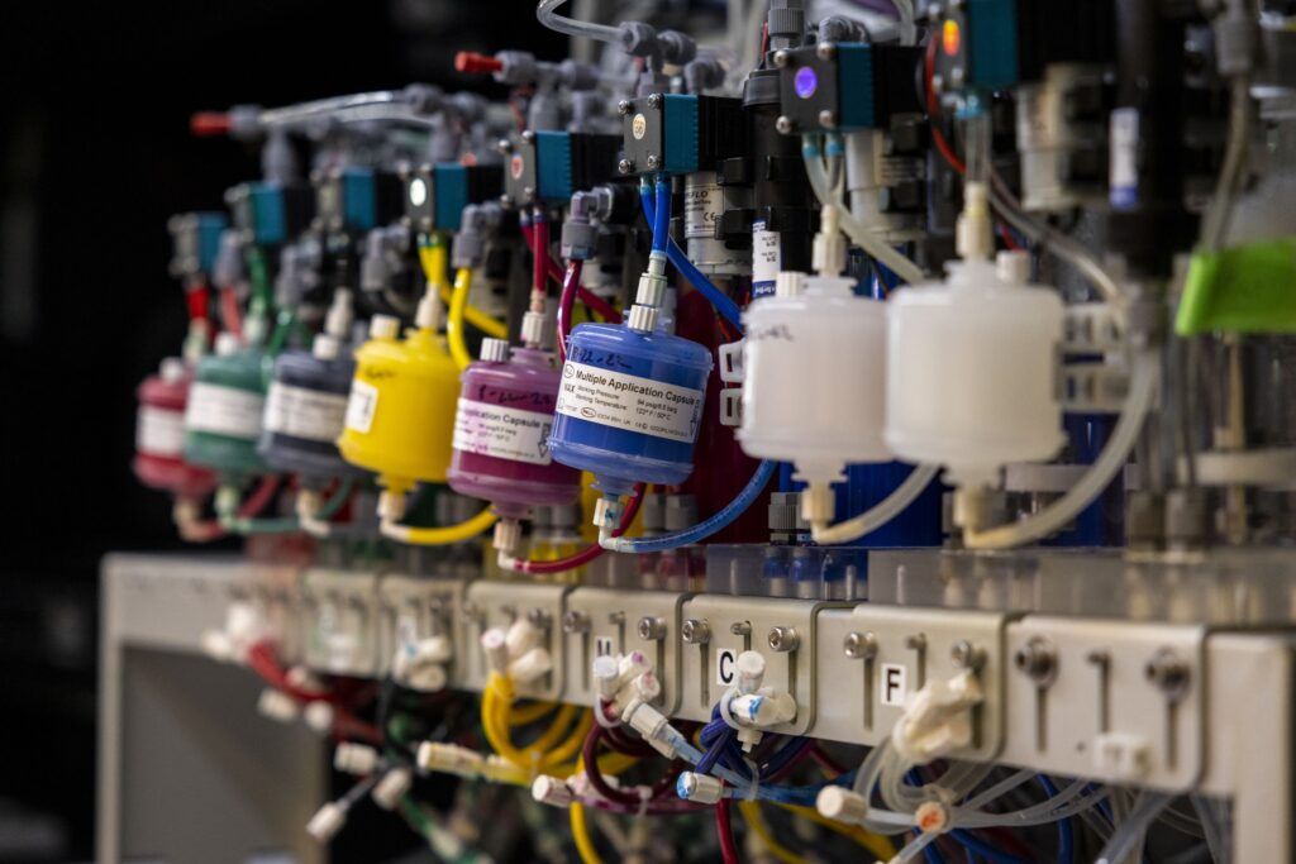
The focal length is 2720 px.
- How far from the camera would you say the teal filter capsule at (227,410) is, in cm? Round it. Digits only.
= 155
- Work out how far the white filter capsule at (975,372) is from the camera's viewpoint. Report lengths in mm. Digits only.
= 1014
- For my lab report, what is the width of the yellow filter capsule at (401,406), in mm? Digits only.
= 52
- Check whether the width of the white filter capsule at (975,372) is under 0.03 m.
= no
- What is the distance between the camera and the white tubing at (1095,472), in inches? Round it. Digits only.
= 41
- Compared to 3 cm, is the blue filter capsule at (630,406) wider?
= yes
